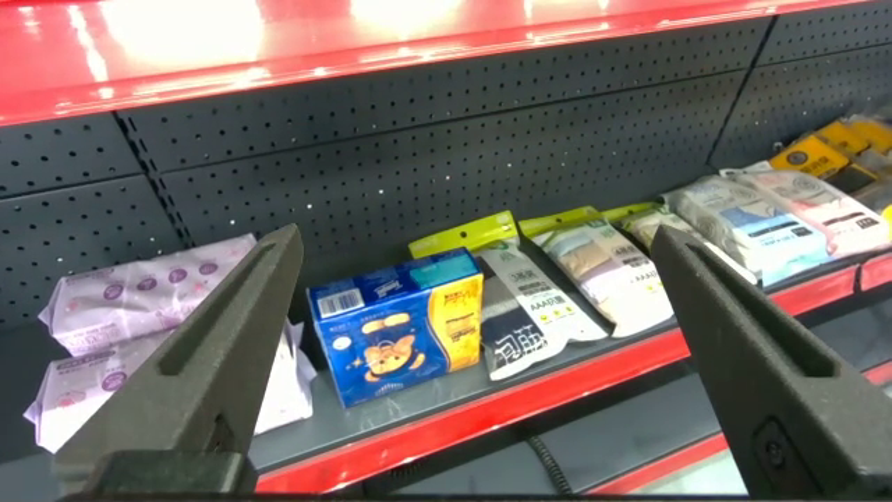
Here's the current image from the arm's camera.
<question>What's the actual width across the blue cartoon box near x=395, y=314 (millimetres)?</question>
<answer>156 millimetres</answer>
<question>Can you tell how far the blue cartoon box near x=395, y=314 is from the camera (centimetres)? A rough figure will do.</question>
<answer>42 centimetres</answer>
